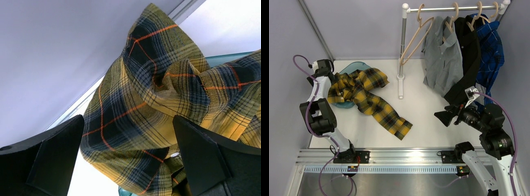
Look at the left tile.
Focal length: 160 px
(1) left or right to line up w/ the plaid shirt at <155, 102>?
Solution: right
